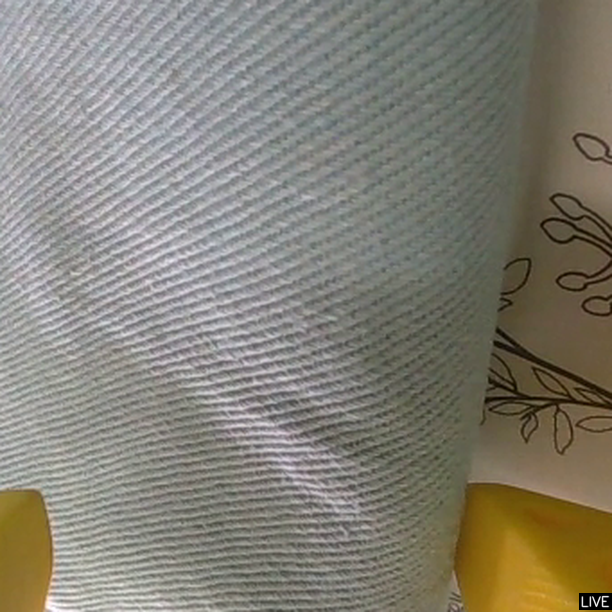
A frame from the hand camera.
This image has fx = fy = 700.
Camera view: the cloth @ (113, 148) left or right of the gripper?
Left
